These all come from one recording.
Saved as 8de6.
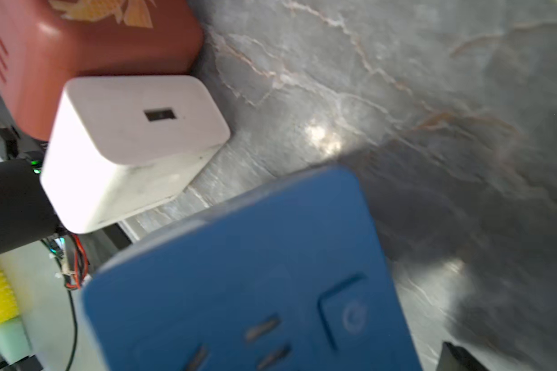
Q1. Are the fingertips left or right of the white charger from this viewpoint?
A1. right

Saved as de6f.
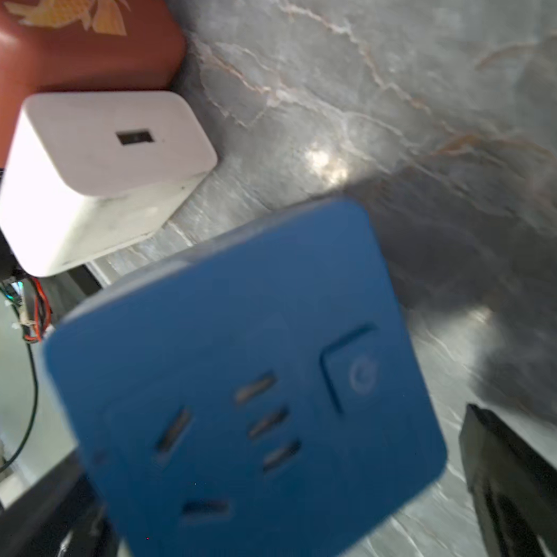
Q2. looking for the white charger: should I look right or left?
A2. left

